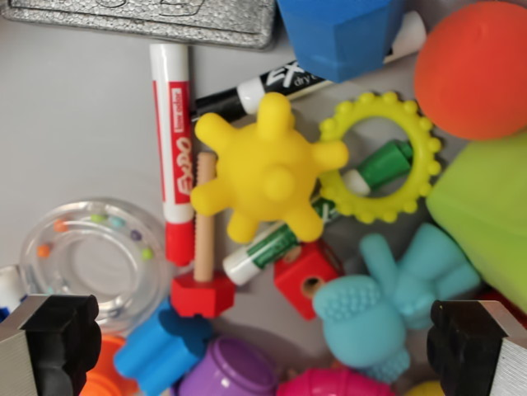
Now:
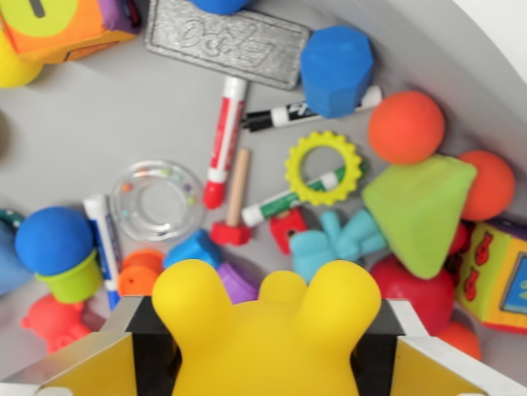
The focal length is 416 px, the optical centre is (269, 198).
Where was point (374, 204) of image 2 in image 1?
[448, 215]
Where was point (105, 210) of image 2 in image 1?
[19, 290]
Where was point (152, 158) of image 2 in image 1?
[73, 200]
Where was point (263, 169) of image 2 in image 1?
hidden
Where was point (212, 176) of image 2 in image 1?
[167, 214]
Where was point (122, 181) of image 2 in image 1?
[35, 242]
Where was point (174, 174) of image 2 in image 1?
[112, 219]
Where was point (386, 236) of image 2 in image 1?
[480, 266]
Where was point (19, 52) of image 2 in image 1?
out of view
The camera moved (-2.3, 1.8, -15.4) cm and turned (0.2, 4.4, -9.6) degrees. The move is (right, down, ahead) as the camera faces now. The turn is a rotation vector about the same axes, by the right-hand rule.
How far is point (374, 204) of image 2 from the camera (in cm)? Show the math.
Same point in image 1: (448, 215)
Lens distortion: small
Corrected for the turn = (448, 215) rotated by (-0.2, -4.4, 9.6) degrees = (406, 242)
Shift in y = 242 − 204 = 38 px
Pixels from centre = 242 − 198 = 44 px
Depth = (focal length × move down − pixels from centre × move ahead) / shift = (416 × 1.8 − 44 × (-15.4)) / 38 = (748.8 − (-677.6)) / 38 = 1426.4 / 38 = 37.5 cm
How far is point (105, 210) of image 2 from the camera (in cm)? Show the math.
Same point in image 1: (19, 290)
Lens distortion: small
Corrected for the turn = (19, 290) rotated by (-0.2, -4.4, 9.6) degrees = (-40, 248)
Shift in x = -40 − 105 = -145 px
Pixels from centre = -40 − 269 = -309 px
Depth = (focal length × move right − pixels from centre × move ahead) / shift = (416 × (-2.3) − (-309) × (-15.4)) / (-145) = (-956.8 − 4758.6) / (-145) = -5715.4 / (-145) = 39.4 cm
